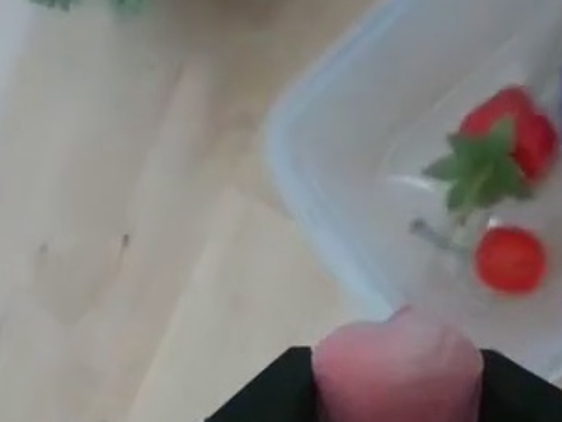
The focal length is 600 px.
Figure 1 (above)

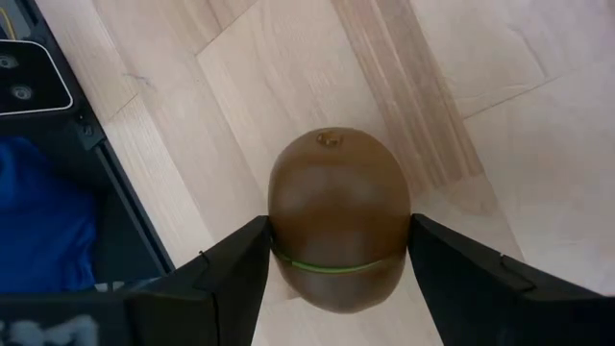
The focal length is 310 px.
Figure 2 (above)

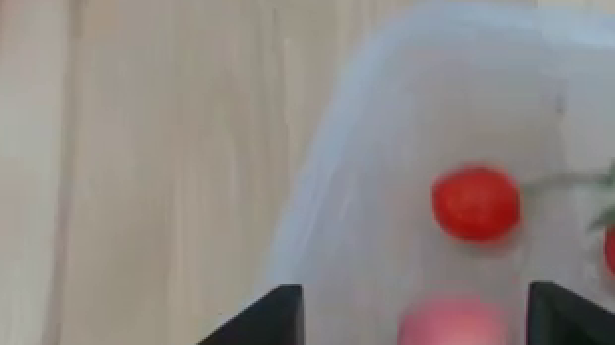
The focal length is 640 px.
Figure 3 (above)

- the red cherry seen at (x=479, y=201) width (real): 25 mm
